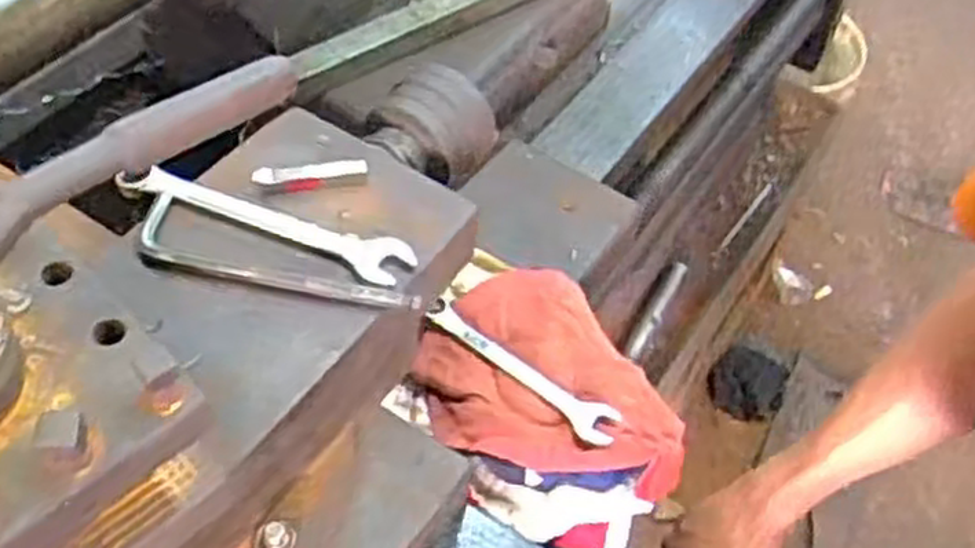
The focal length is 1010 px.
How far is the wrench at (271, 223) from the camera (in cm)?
54.2
